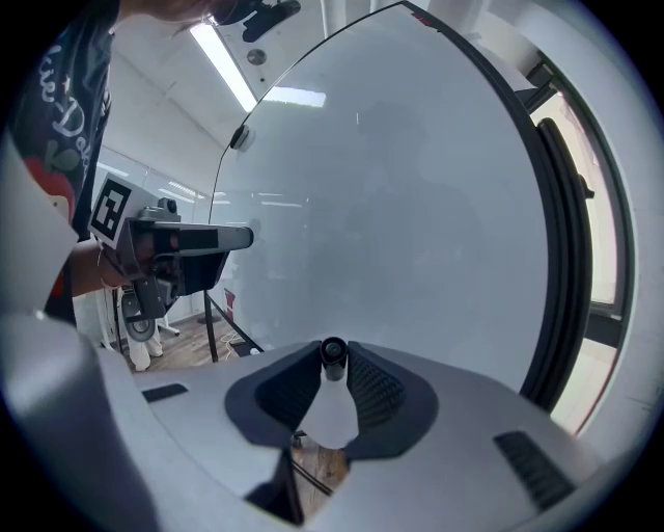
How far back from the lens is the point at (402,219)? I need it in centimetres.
13.5 cm
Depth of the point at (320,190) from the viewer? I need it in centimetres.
20.2 cm
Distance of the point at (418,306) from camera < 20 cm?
yes
